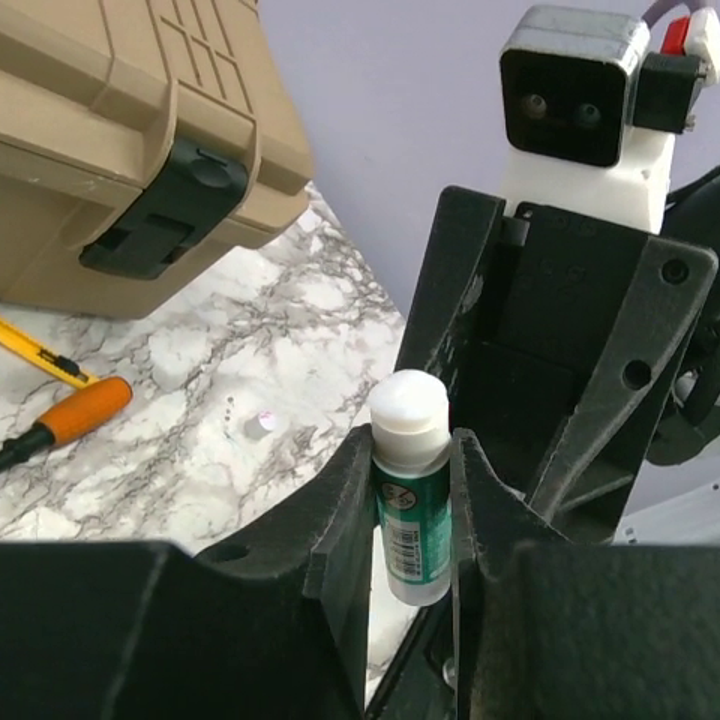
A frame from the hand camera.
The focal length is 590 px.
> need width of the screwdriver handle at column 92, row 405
About 1.1in.
